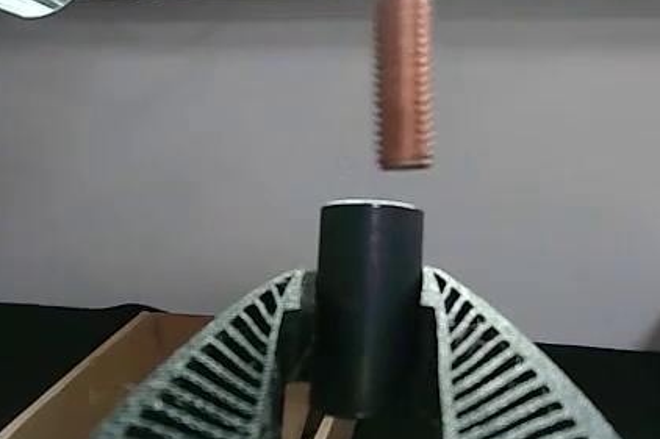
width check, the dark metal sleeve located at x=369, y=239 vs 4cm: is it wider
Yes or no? no
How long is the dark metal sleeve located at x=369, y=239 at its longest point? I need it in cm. 4
